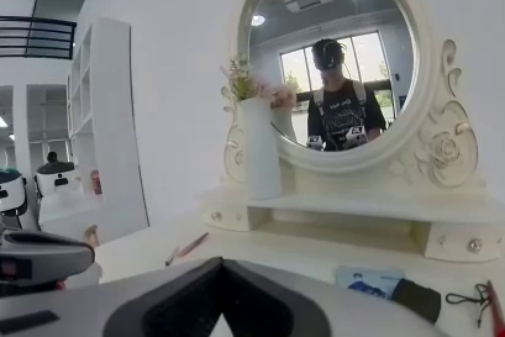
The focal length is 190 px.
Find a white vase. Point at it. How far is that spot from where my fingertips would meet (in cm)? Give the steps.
Where the fingertips would meet: pixel (217, 259), depth: about 10.7 cm
White vase: pixel (262, 159), depth: about 42.8 cm
Forward = object depth - fingertip depth = 42.8 - 10.7 = 32.1 cm
Right of the fingertips: about 8.5 cm
Down from the fingertips: about -8.0 cm
Total distance = sqrt(forward^2 + right^2 + down^2) = sqrt(32.1^2 + 8.5^2 + (-8.0)^2) = 34.2 cm
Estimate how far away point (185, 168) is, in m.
0.768
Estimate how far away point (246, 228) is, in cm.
46.3
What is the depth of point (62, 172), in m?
1.752
